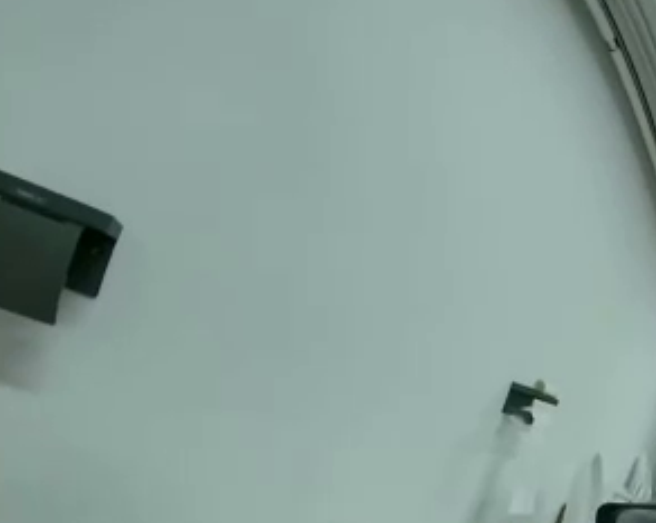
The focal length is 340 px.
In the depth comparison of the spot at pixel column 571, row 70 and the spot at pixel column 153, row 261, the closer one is the spot at pixel column 153, row 261.
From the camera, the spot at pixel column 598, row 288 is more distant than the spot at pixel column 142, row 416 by 62.9 centimetres.
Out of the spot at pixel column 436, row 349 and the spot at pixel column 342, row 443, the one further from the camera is the spot at pixel column 436, row 349.
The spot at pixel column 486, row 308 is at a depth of 77.5 centimetres.
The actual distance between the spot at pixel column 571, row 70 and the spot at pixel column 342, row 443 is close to 135.3 centimetres.
